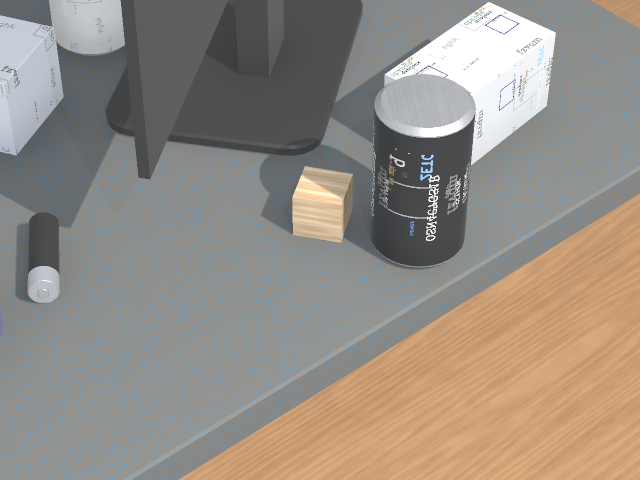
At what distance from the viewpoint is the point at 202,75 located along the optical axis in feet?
3.995

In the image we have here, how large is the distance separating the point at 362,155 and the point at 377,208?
117mm

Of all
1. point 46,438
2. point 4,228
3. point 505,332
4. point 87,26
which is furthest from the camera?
point 505,332

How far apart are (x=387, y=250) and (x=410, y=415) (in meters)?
1.010

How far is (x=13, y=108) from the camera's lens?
3.727 ft

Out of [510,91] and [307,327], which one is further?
[510,91]

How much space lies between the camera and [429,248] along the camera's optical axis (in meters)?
1.053

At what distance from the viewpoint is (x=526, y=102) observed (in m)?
1.174

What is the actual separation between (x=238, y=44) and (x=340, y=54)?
8.8 cm

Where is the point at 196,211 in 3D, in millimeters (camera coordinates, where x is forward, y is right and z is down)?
(1113, -89, -20)

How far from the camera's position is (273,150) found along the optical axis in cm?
115.6

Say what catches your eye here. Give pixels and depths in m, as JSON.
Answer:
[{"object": "cube", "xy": [322, 204], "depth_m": 1.069}, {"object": "can", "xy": [421, 169], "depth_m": 1.005}]

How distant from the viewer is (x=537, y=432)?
6.643 ft

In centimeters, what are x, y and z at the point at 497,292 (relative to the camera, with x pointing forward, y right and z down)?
(221.9, 25.4, 7.5)

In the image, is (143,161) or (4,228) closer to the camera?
(143,161)

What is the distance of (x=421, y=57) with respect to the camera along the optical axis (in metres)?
1.133

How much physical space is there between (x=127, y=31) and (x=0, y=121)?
0.812ft

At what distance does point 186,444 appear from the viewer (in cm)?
95.3
